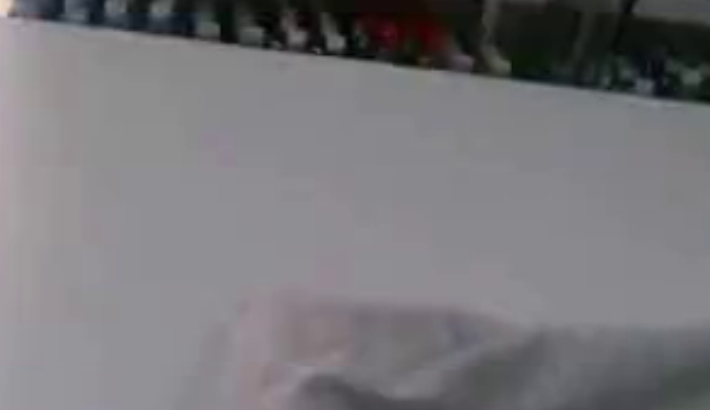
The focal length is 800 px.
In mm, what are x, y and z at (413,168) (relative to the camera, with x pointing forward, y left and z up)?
(444, -29, 19)

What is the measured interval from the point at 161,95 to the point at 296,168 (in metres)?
0.105

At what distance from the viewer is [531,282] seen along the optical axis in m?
0.362

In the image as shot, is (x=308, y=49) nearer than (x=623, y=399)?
No

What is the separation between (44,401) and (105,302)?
0.056 m

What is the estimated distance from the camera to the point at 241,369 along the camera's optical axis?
26.7cm

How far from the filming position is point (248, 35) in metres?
1.324

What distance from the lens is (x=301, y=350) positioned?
28.1 centimetres

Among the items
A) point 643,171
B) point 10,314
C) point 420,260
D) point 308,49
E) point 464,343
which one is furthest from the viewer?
point 308,49

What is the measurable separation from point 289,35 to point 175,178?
39.56 inches

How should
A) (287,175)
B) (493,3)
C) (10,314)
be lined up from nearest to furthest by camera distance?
(10,314) < (287,175) < (493,3)

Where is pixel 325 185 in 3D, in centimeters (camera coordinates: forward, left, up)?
(40.4, 1.6, 0.9)

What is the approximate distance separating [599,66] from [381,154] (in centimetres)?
97.5

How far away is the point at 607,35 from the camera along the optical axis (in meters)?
1.314

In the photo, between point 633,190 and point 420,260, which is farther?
point 633,190

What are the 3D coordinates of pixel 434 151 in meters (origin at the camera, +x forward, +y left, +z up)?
(0.470, -0.043, 0.029)

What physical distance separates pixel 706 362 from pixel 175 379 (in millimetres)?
190

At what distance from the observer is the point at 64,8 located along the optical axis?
132.1cm

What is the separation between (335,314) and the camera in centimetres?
30.4

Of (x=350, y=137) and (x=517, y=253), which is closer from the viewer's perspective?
(x=517, y=253)

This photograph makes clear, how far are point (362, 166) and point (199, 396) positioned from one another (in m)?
0.206

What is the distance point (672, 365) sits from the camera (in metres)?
0.295

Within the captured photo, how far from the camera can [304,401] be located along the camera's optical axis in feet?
0.816
